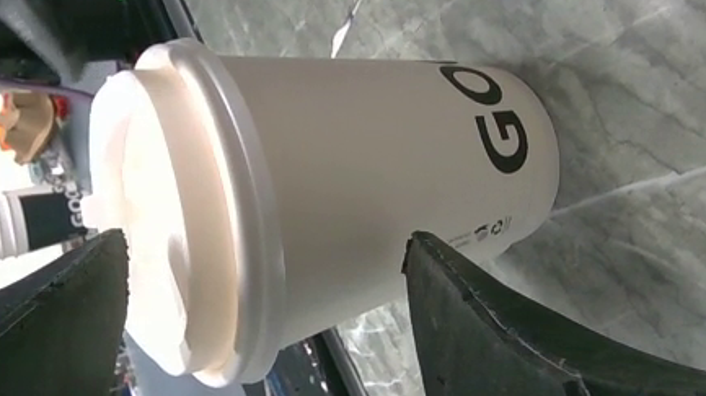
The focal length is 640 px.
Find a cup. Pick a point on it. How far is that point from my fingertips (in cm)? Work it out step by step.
Where the fingertips would meet: pixel (268, 244), depth ~ 14.9 cm
Cup: pixel (266, 184), depth ~ 13.0 cm
Ahead = object depth - fingertip depth = 13.0 - 14.9 = -1.9 cm
Right of the fingertips ~ 0.0 cm
Down from the fingertips ~ -1.4 cm
Straight-line distance = sqrt(ahead**2 + right**2 + down**2) = sqrt((-1.9)**2 + 0.0**2 + (-1.4)**2) = 2.4 cm
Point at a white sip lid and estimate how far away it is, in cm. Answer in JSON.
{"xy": [178, 175], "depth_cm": 12.9}
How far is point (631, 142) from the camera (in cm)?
17.0
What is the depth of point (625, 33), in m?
0.166
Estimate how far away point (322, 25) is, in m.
0.297
